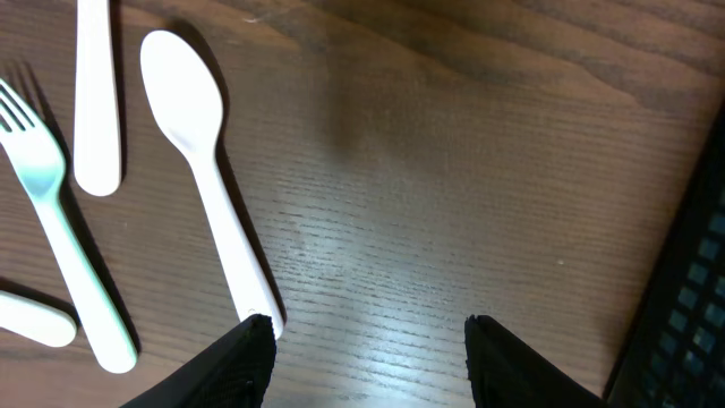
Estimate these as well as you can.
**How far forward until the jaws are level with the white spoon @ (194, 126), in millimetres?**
about 99 millimetres

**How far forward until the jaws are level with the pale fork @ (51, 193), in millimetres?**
about 93 millimetres

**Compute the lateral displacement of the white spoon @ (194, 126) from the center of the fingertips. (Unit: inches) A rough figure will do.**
left 3 inches

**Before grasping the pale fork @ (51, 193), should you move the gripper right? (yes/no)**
no

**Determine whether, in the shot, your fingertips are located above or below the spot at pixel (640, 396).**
above

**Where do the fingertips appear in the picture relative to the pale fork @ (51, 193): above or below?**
below

